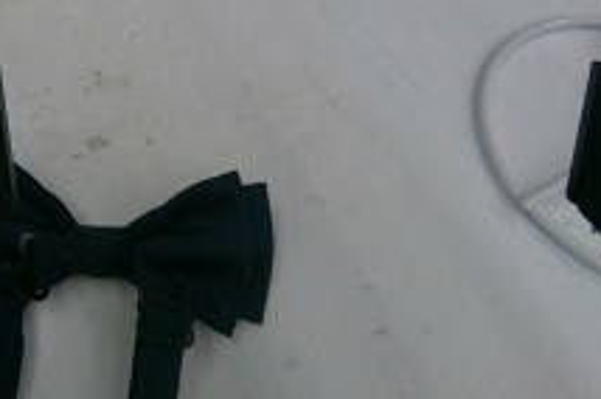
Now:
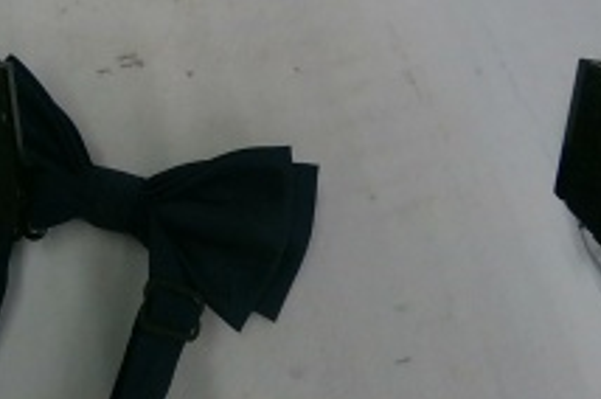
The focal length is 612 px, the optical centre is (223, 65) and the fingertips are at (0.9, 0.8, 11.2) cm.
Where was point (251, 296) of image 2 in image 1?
[234, 303]
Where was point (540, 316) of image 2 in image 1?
[487, 266]
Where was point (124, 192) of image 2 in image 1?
[109, 241]
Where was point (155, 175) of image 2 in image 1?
[132, 223]
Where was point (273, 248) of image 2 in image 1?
[243, 259]
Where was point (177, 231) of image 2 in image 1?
[158, 262]
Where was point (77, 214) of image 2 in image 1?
[73, 270]
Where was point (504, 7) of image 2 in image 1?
[398, 30]
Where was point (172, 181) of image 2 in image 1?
[146, 223]
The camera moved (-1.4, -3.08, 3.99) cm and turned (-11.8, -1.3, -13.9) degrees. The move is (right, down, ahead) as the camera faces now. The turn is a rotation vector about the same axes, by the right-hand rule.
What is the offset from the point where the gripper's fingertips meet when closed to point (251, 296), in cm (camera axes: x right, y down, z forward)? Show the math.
Match in image 1: (234, 303)
Lens distortion: small
Without the rotation = (234, 303) rotated by (11.8, 1.3, 13.9) degrees = (207, 166)
Parallax in y = 166 - 296 = -130 px
Pixels from centre = 166 - 65 = 101 px
Depth = (focal length * move down - pixels from centre * move ahead) / parallax = (612 * (-3.08) - 101 * 3.99) / (-130) = (-1884.96 - 402.99) / (-130) = -2287.95 / (-130) = 17.6 cm
Right of the camera = (x - centre x) * depth / focal length = (251 - 223) * 17.6 / 612 = 0.8 cm
Down from the camera = (y - centre y) * depth / focal length = (296 - 65) * 17.6 / 612 = 6.6 cm
Offset = (right, down, depth) - fingertips = (0.8, 6.6, 17.6) - (0.9, 0.8, 11.2) = (-0.1, 5.8, 6.4) cm
Between the fingers? no
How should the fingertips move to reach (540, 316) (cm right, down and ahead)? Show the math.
Match in image 1: (487, 266)
Lens distortion: small
Without the rotation = (487, 266) rotated by (11.8, 1.3, 13.9) degrees = (450, 191)
Parallax in y = 191 - 316 = -125 px
Pixels from centre = 191 - 65 = 126 px
Depth = (focal length * move down - pixels from centre * move ahead) / parallax = (612 * (-3.08) - 126 * 3.99) / (-125) = (-1884.96 - 502.74) / (-125) = -2387.7 / (-125) = 19.1 cm
Right of the camera = (x - centre x) * depth / focal length = (540 - 223) * 19.1 / 612 = 9.9 cm
Down from the camera = (y - centre y) * depth / focal length = (316 - 65) * 19.1 / 612 = 7.8 cm
Offset = (right, down, depth) - fingertips = (9.9, 7.8, 19.1) - (0.9, 0.8, 11.2) = (9.0, 7.0, 7.9) cm
Between the fingers? no
